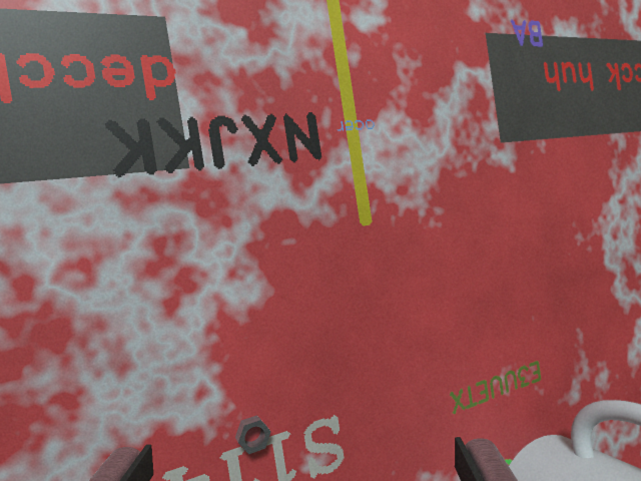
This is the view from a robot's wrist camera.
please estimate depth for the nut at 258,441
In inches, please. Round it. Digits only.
8
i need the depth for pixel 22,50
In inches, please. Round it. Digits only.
7
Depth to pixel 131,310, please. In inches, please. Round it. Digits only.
7
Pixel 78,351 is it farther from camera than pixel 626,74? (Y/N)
N
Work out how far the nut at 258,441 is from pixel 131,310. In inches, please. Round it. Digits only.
3
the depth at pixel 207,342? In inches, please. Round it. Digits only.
8
